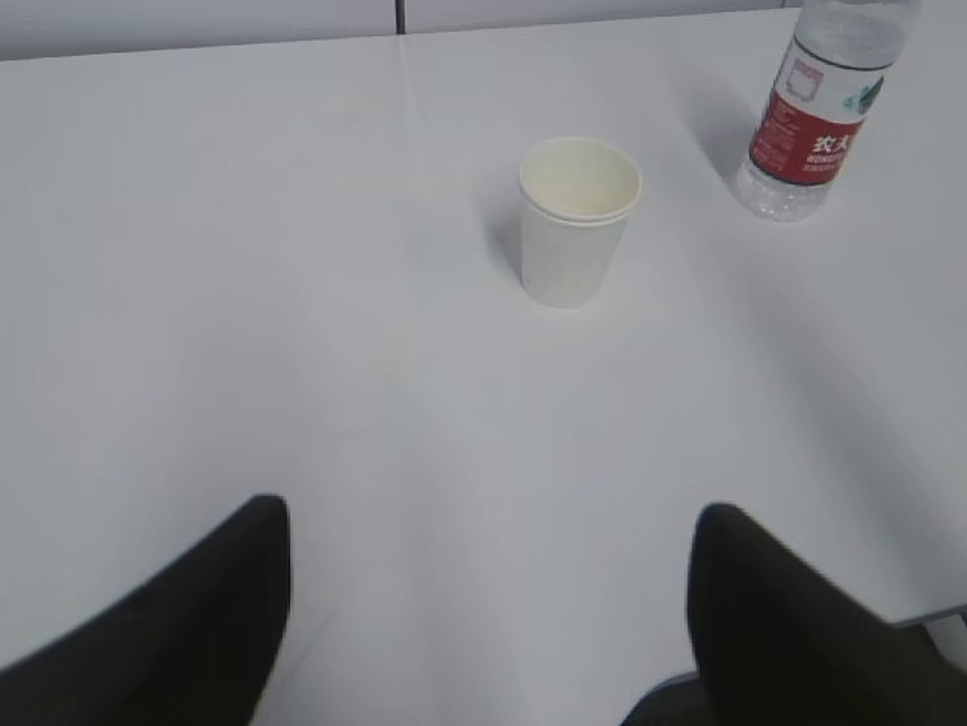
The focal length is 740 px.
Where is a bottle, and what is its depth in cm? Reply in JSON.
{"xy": [816, 112], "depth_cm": 42.9}
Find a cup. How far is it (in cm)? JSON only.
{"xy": [576, 220], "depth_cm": 38.7}
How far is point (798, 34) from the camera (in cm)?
41.9
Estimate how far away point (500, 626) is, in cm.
32.5
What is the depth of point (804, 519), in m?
0.363
